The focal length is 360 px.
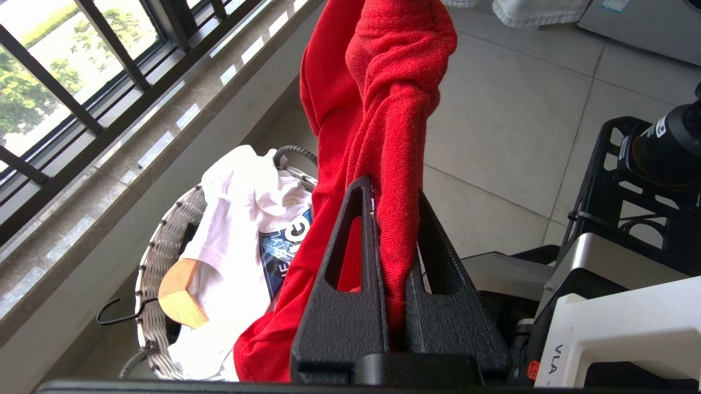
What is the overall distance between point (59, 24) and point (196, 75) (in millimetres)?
272

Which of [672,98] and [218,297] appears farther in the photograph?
[672,98]

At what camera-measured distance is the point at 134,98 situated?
72.4cm

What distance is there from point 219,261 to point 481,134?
86.9cm

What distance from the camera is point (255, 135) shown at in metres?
1.037

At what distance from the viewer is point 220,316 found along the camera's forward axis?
1.781 feet

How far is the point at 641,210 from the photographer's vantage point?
1.598 ft

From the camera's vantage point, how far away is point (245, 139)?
1.003 meters

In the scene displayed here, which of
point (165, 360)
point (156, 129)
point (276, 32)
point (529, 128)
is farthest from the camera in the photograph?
point (529, 128)

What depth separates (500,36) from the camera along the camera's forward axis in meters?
1.306

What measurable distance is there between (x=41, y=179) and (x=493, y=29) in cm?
143.0

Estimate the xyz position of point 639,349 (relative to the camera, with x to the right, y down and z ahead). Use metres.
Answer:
(0.246, 0.126, 0.299)

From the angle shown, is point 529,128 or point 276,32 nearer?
point 276,32

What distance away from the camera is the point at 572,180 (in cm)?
103.1

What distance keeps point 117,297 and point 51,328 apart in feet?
0.433

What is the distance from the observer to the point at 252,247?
57.4 centimetres

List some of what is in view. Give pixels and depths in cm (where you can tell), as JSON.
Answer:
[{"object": "white shirt", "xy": [241, 219], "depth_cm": 59.5}, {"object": "wooden hanger", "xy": [180, 290]}]

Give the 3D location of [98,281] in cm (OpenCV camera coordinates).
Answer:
(-52.4, 16.5, 73.1)
